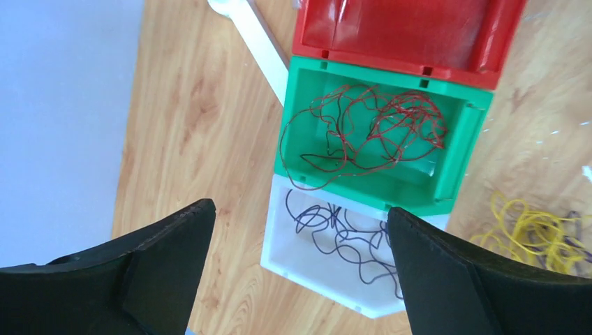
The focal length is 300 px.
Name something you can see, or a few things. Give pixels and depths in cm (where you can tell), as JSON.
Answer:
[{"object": "white bin", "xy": [289, 258], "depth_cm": 36.0}, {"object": "dark purple cables", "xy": [335, 241]}, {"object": "red-brown cables", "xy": [391, 118]}, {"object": "green bin", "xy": [462, 157], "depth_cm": 28.0}]

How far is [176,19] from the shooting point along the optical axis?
0.429m

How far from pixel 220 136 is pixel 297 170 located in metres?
0.182

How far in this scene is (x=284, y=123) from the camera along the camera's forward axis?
0.304 meters

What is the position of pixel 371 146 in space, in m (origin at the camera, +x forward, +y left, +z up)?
(0.346, -0.081, 0.027)

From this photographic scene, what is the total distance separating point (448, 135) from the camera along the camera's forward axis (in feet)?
0.925

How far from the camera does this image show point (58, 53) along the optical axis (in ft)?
1.275

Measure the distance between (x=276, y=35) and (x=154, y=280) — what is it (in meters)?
0.343

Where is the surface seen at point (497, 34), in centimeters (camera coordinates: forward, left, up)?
(24.2, -16.0, 11.1)

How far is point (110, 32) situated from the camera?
430 mm

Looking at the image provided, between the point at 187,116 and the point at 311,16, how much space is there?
0.268 meters

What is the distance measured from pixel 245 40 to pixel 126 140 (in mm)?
319

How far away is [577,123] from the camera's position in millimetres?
266

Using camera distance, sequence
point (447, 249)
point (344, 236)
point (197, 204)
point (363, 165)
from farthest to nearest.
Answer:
point (344, 236)
point (363, 165)
point (197, 204)
point (447, 249)

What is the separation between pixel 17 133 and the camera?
0.395 metres

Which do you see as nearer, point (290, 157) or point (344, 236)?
point (290, 157)

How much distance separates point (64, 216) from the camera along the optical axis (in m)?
0.514

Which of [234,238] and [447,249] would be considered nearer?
[447,249]
